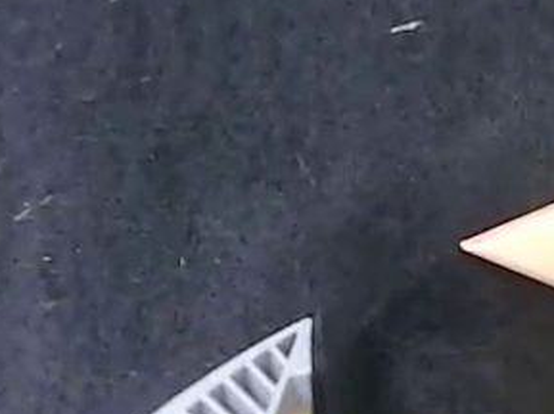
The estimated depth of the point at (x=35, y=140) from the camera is 13.3 centimeters.
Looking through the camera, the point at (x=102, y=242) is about 13.2 centimeters away.
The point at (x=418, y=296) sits 12.6 centimeters from the camera.
